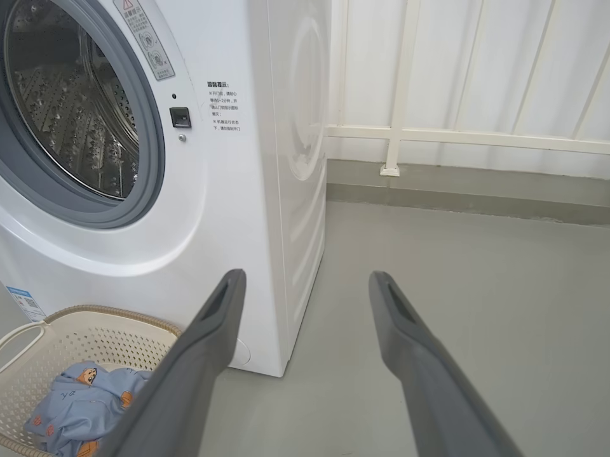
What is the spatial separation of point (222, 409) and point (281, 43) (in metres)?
0.54

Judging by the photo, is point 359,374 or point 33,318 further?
point 33,318

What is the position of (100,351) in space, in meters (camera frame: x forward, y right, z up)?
(0.559, -0.377, -0.228)

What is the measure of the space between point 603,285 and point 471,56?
0.73 m

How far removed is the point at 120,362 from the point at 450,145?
1203 mm

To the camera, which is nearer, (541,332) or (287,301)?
(287,301)

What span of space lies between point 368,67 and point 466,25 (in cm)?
30.4

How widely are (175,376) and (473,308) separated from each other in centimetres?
76.0

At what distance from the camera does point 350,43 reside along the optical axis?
100.3cm

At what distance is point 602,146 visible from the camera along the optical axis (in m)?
0.97

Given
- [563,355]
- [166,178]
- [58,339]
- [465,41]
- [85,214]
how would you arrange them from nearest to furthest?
1. [166,178]
2. [85,214]
3. [58,339]
4. [563,355]
5. [465,41]

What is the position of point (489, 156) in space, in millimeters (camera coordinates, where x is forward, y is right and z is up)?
(1155, 681, 265)

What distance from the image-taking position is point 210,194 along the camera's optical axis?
358 mm

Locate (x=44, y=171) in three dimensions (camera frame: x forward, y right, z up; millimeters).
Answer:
(485, -421, 93)

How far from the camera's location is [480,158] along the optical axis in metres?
1.17

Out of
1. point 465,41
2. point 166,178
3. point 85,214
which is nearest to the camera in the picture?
point 166,178

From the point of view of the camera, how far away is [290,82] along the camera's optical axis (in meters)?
0.38

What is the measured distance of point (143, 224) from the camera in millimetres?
433

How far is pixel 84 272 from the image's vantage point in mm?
490

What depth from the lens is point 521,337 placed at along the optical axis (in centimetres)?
62.0

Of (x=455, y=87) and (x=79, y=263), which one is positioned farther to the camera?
(x=455, y=87)

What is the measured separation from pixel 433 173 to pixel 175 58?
106.7 cm

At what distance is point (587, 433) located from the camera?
0.46 m
